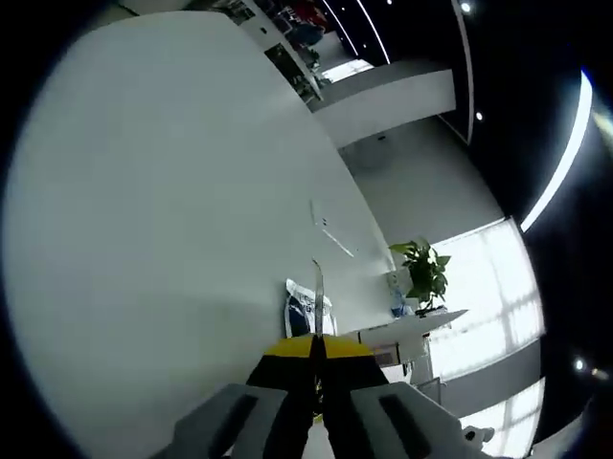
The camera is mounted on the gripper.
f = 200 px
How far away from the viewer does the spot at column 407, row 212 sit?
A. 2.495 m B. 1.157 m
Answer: A
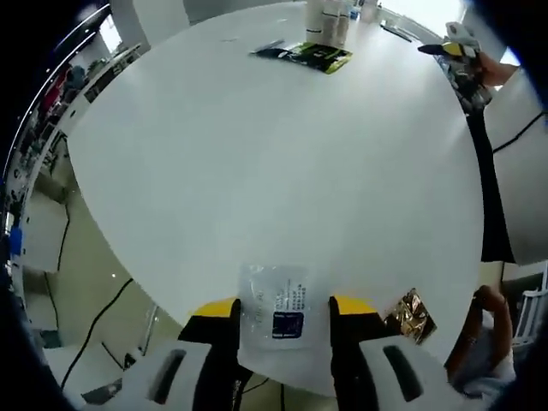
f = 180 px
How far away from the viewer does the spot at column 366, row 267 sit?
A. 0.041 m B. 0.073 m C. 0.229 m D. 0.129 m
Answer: D
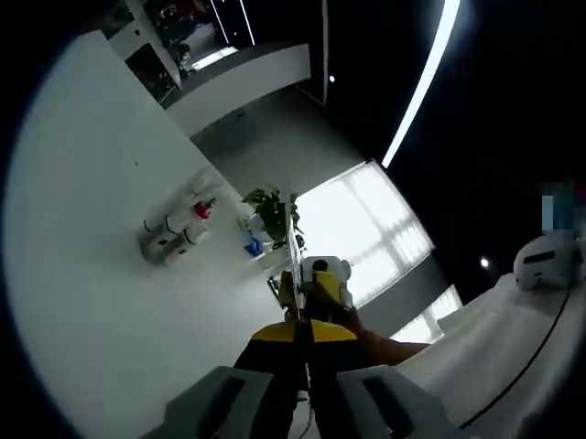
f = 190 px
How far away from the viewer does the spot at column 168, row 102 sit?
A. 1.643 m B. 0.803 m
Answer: A
